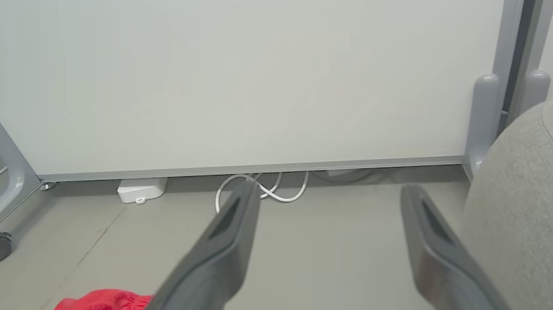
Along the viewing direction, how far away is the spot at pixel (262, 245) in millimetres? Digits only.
669
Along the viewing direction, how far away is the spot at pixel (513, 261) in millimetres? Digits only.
227
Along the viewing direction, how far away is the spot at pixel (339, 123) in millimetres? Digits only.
661
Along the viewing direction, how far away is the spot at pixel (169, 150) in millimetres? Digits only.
775
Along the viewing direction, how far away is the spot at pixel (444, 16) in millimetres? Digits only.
520
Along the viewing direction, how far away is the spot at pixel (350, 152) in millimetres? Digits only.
692
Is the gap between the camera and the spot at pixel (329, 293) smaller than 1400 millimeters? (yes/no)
yes
